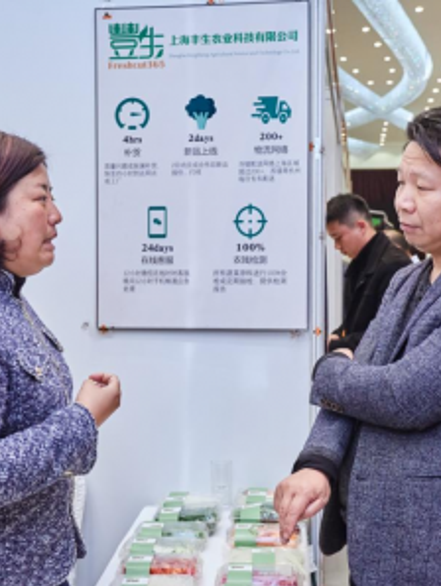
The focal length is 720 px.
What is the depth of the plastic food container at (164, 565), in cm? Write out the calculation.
Edges: (124, 565), (197, 565)
Physical size ~ 20.1 cm
Size in the image = 197 - 124 = 73 px
Depth = focal length * physical size / size in the image = 720 * 20.1 / 73 = 198.2 cm
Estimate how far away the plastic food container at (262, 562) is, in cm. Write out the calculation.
Edges: (227, 555), (306, 562)
Physical size ~ 22.4 cm
Size in the image = sqrt((306 - 227)**2 + (562 - 555)**2) = 79 px
Depth = focal length * physical size / size in the image = 720 * 22.4 / 79 = 204.2 cm
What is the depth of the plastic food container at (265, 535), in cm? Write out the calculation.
Edges: (231, 536), (299, 536)
Physical size ~ 20.3 cm
Size in the image = 299 - 231 = 68 px
Depth = focal length * physical size / size in the image = 720 * 20.3 / 68 = 214.9 cm
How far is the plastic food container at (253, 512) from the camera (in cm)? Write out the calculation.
Edges: (233, 514), (277, 514)
Physical size ~ 13.7 cm
Size in the image = 277 - 233 = 44 px
Depth = focal length * physical size / size in the image = 720 * 13.7 / 44 = 224.2 cm
